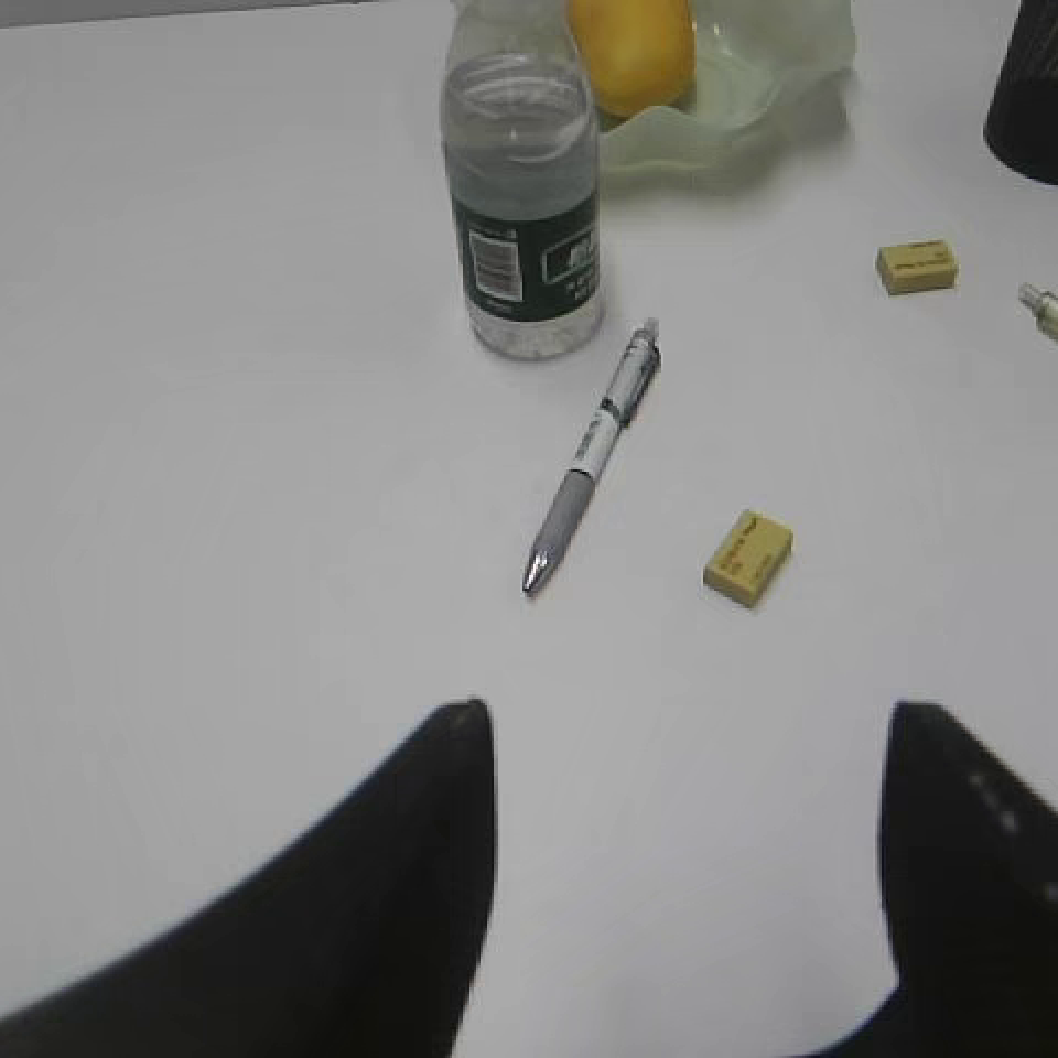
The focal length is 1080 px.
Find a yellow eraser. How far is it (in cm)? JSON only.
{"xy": [757, 545], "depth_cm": 40.4}
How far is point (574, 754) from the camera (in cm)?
36.3
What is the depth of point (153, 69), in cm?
60.4
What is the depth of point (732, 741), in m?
0.367
